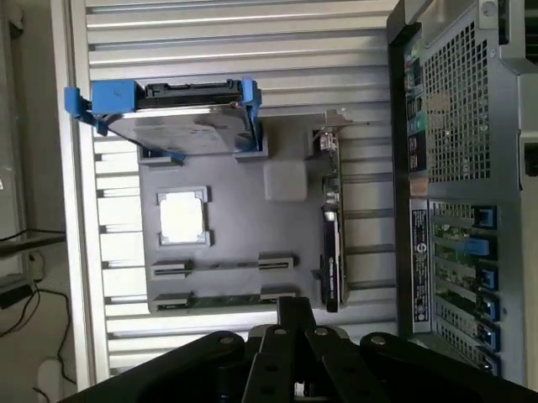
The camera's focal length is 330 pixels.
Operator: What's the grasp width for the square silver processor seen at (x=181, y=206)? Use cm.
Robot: approx. 4.7 centimeters
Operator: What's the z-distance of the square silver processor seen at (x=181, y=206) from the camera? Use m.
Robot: approx. 0.342 meters
